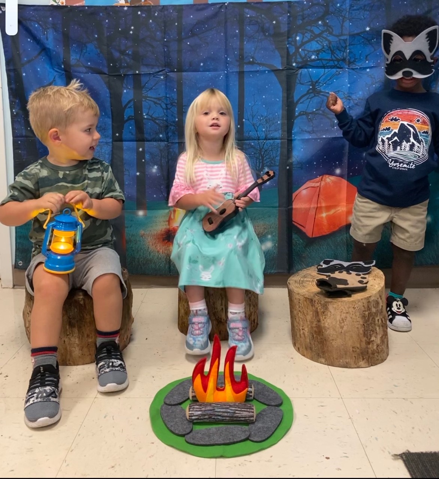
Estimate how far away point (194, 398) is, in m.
1.50
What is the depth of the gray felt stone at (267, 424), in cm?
137.7
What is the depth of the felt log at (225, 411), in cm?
138.6
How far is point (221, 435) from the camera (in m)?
1.33
